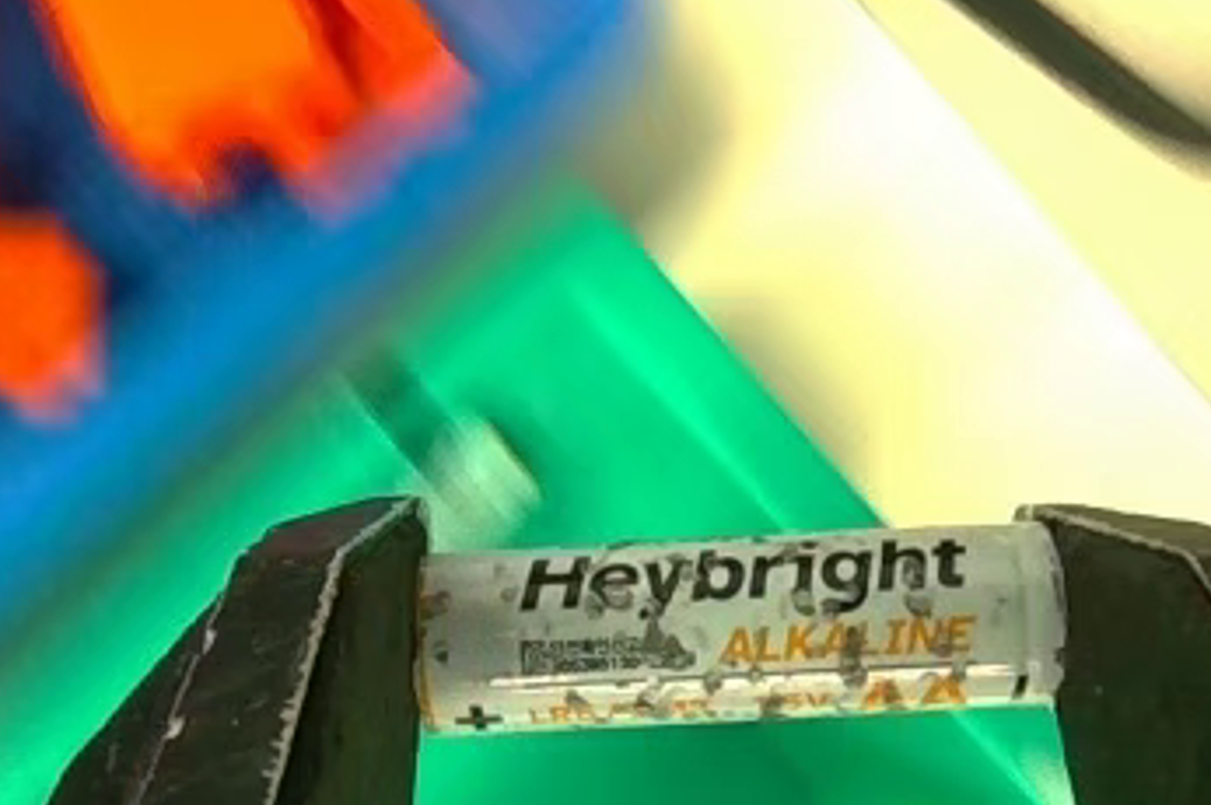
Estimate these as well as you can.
Q: Would cropping away the left half of this picture keep the battery located at (890, 617) in view?
A: yes
Q: If the photo were rotated 180 degrees, which side would the battery located at (890, 617) end up on, right or left?
A: left
